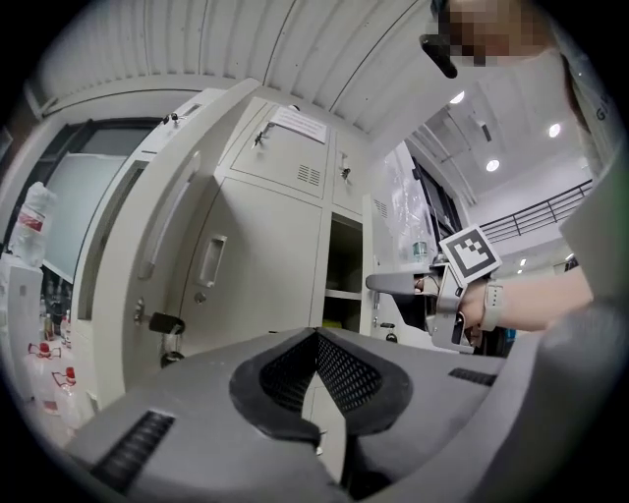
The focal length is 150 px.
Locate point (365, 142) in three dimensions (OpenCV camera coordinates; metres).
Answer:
(0.541, -1.186, 1.350)

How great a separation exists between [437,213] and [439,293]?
359.7cm

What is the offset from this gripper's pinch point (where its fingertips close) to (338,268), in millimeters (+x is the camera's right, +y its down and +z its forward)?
(121, 39, 698)

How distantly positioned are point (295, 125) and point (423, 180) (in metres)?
3.864

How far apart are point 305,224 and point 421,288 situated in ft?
0.924

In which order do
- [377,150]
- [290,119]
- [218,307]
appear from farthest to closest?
[377,150] > [290,119] > [218,307]

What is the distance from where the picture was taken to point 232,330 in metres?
0.241

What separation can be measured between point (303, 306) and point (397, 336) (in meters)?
0.320

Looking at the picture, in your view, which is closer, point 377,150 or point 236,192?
point 236,192

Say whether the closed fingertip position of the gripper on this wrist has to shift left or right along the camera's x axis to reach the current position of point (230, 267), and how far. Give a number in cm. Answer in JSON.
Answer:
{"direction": "left", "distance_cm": 17.6}

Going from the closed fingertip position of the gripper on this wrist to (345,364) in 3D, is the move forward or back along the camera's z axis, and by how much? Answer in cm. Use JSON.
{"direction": "back", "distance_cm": 3.6}

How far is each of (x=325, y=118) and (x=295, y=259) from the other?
1629mm

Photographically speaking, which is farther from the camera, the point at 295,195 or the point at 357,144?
the point at 357,144

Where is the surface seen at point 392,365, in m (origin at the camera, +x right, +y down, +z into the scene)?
(0.033, 0.049, 0.050)

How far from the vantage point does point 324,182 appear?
0.435 meters

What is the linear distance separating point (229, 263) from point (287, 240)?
13.5 centimetres

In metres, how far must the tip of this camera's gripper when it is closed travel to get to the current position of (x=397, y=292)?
0.141

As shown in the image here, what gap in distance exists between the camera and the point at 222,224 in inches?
11.09

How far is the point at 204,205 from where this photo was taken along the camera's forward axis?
0.894ft

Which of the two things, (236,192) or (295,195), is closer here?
(236,192)

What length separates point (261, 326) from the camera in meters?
0.265

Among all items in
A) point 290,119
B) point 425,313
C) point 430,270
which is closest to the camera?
point 430,270

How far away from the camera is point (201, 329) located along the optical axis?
217 millimetres

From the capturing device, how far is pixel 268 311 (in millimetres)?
279

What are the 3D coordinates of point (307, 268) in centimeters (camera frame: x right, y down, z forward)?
(-1.9, 3.9, 33.8)

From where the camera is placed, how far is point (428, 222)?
168.9 centimetres

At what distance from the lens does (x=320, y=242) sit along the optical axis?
0.372 meters
